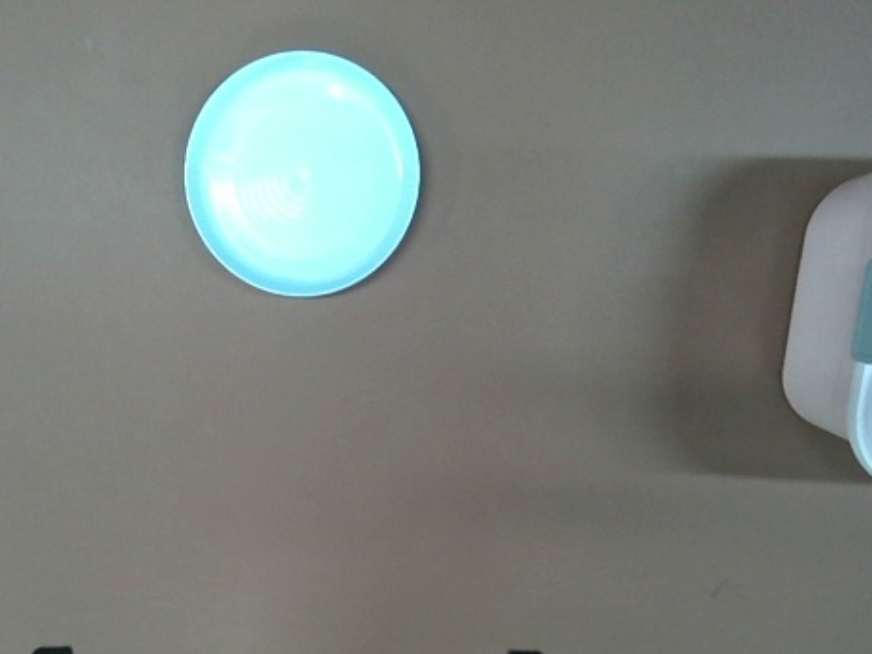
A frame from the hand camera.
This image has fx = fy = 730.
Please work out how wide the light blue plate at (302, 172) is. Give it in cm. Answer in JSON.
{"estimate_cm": 18.6}
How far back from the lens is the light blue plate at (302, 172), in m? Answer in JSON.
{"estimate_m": 0.584}
